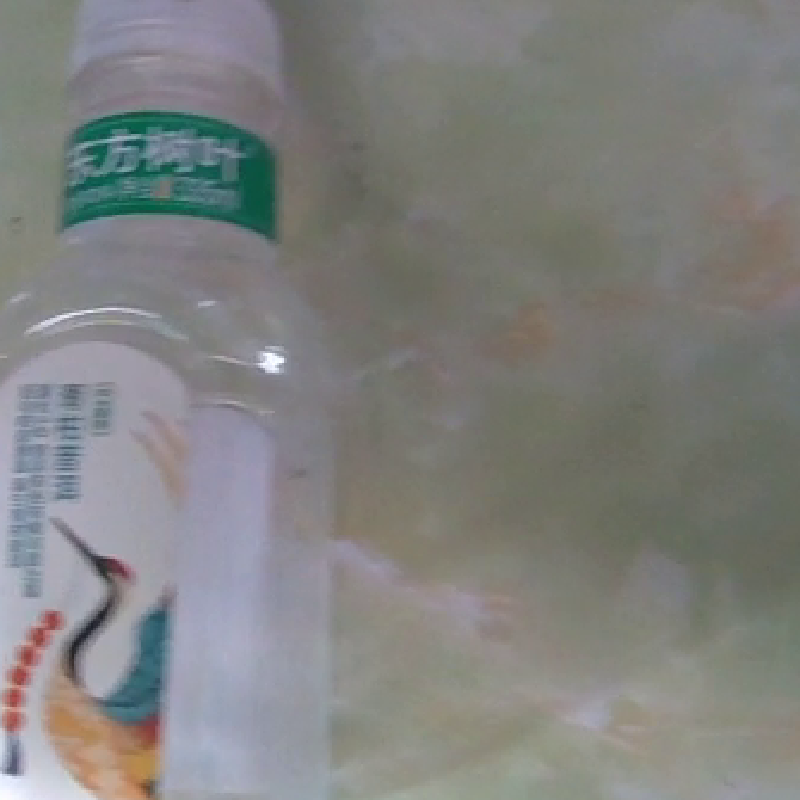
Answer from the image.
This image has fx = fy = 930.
Sliding the white cap at column 194, row 13 over to the label at column 142, row 161 would move it in the image in this vertical direction: down.
Relative to the label at column 142, row 161, the gripper is on the right.
To avoid the white cap at column 194, row 13, the gripper should sidestep right.
